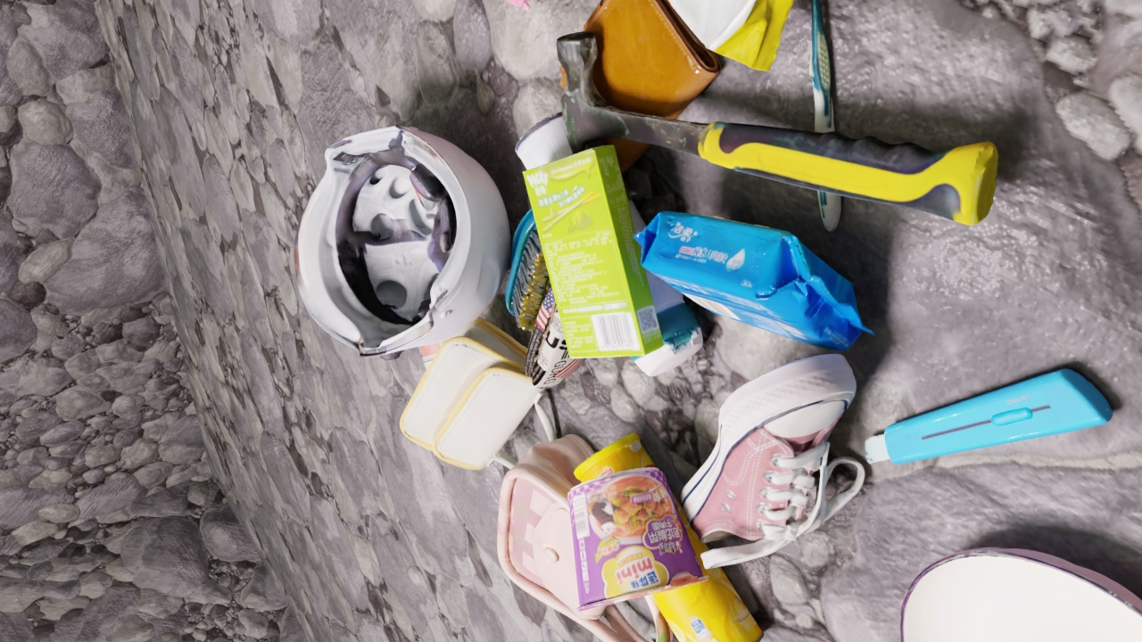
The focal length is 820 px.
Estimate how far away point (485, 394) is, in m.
0.872
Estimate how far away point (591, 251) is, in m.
0.616
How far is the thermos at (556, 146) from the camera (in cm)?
67.8
